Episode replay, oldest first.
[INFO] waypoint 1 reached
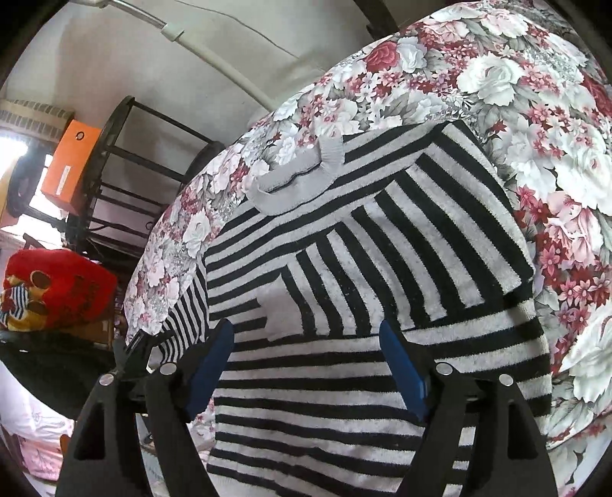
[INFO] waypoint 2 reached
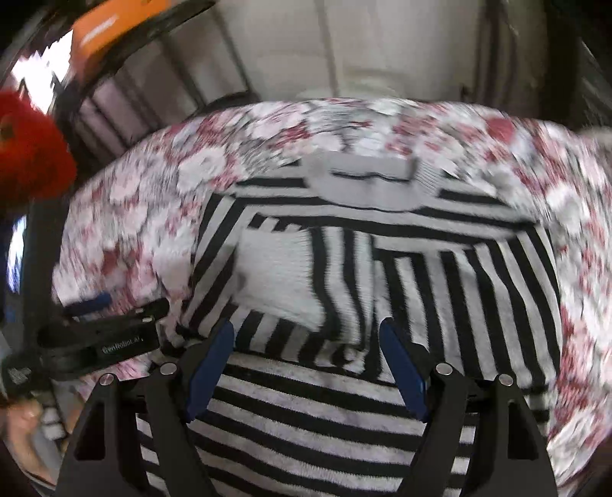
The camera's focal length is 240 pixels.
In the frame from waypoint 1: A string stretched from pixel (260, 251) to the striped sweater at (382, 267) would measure 17.4 centimeters.
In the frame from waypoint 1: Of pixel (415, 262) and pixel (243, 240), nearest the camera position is pixel (415, 262).
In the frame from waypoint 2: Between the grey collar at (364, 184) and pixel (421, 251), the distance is 10.0 centimeters.
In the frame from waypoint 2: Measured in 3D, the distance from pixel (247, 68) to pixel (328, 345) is 86.5 centimeters.
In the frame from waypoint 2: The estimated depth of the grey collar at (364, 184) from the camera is 25.0 centimeters.
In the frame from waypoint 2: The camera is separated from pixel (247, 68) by 59.1 centimeters.
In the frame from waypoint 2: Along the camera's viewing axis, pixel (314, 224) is 24.3 centimeters out.
